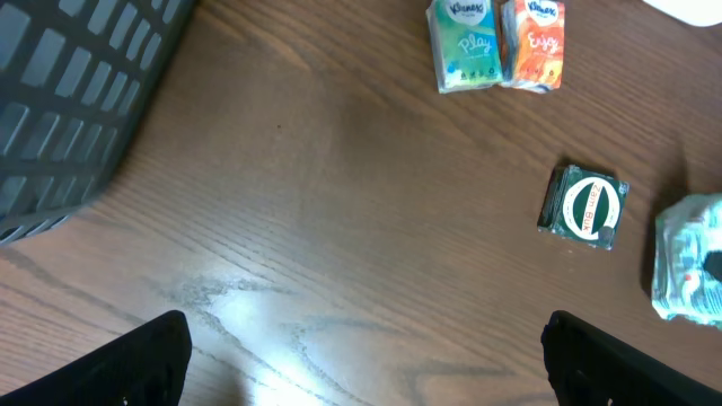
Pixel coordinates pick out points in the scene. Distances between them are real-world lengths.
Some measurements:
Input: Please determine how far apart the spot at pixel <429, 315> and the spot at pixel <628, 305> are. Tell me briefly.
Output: About 0.204m, straight-line.
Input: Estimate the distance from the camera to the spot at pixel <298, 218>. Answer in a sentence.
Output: That's 0.319m.
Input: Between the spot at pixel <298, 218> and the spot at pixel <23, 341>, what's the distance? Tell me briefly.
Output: Estimated: 0.244m.
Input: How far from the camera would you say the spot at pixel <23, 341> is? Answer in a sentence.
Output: It's 0.297m away.
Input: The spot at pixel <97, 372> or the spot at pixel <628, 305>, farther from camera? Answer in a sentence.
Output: The farther one is the spot at pixel <628, 305>.
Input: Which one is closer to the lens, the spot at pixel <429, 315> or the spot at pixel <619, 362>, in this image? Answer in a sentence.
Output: That would be the spot at pixel <619, 362>.
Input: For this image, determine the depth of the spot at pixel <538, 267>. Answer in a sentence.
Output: I'd estimate 0.346m.
